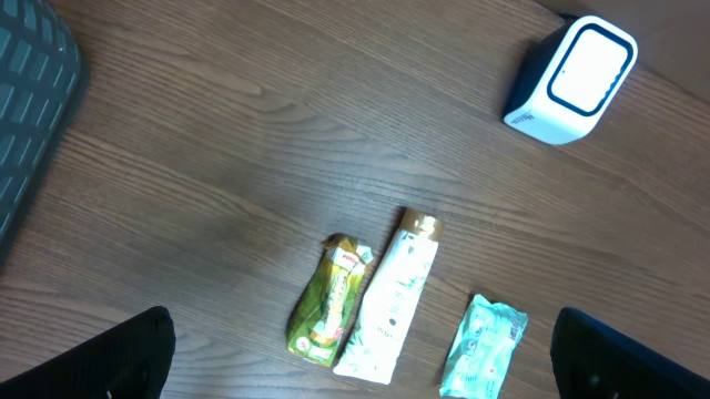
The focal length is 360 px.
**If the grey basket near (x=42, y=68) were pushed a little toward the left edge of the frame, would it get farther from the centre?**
Yes.

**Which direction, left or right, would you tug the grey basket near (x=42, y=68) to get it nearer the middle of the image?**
Right.

